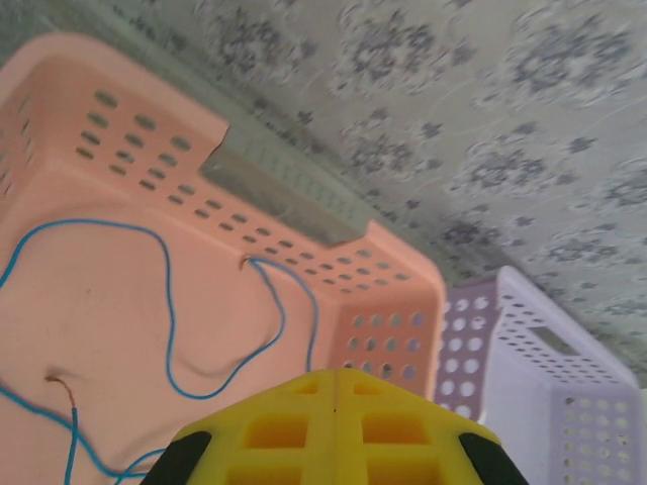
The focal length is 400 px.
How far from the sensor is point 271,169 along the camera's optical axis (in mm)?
168

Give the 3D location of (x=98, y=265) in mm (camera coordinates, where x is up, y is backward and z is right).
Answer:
(-11, -190, -111)

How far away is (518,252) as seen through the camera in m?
0.346

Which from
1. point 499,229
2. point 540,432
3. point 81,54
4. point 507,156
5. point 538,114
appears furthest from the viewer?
point 540,432

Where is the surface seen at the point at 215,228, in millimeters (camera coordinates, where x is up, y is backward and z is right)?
(8, -215, -61)

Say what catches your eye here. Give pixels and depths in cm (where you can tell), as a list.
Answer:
- thin blue cable (171,323)
- pink basket (394,293): 23.2 cm

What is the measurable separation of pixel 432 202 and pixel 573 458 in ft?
0.977

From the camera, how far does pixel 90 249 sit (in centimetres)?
18.9

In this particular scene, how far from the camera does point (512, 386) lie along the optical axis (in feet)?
1.266

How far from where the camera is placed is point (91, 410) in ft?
0.580

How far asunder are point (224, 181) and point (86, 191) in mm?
73

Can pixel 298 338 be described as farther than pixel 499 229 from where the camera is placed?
No

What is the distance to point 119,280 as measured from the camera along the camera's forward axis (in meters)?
0.194

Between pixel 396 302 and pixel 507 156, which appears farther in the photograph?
pixel 507 156

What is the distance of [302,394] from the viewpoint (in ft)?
0.251

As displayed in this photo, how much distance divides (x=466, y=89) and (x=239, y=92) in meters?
0.149

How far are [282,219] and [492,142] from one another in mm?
147

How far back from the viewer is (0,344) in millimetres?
163
